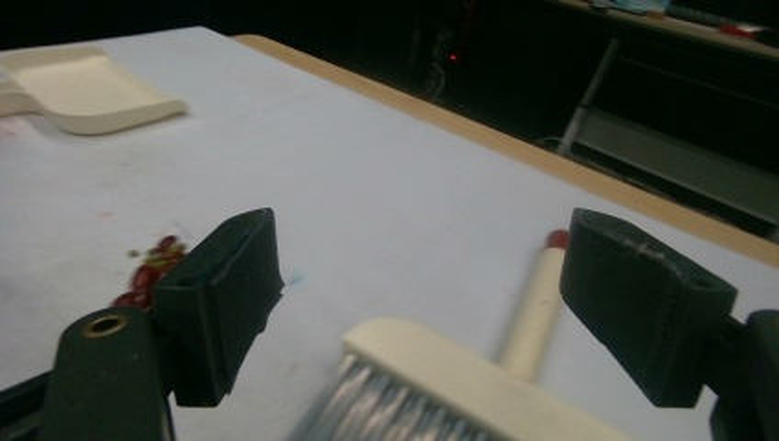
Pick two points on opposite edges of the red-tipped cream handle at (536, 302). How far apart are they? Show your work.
Physical span: about 2.4 cm
Edge pixels: (522, 297), (559, 310)
Span in pixels = sqrt((559 - 522)^2 + (310 - 297)^2) = 39 px
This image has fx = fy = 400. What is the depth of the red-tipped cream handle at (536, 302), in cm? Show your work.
Distance from the camera = focal length * physical span / span in pixels = 400 * 2.4 / 39 = 24.6 cm
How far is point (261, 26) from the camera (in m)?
1.212
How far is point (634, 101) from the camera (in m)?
1.429
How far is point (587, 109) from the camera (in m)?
1.526
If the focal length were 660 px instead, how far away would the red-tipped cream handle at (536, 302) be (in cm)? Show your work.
Distance from the camera = focal length * physical span / span in pixels = 660 * 2.4 / 39 = 40.6 cm
